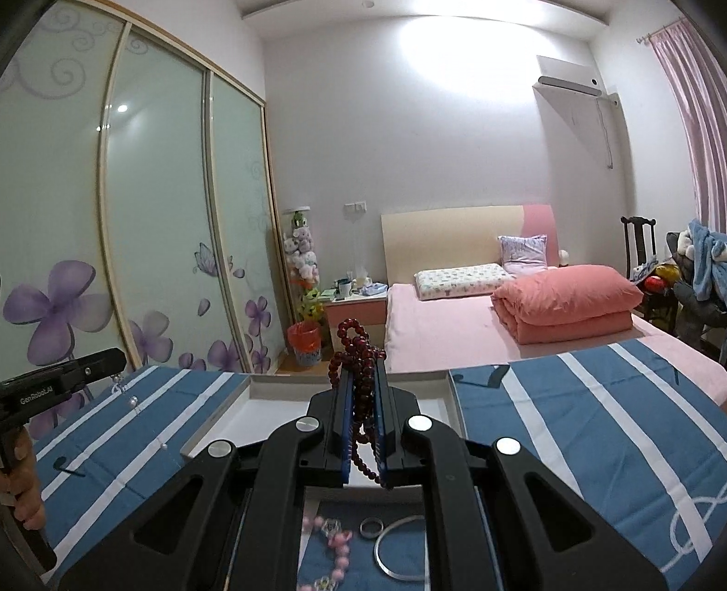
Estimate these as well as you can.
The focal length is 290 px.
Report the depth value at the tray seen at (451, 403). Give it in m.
0.35 meters

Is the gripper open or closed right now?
Nearly closed, holding beads

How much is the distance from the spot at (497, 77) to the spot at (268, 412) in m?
2.81 meters

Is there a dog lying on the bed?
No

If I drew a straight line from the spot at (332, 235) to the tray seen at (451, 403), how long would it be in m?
2.07 meters

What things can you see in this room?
Bed, pillows, folded quilt, wardrobe, nightstand, air conditioner, chair, curtain, stuffed toys, red bucket, striped cloth, white tray, beads, rings, robot grippers

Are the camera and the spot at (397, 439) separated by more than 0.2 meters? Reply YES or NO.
NO

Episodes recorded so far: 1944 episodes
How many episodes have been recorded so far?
So far, 1944 episodes have been recorded.

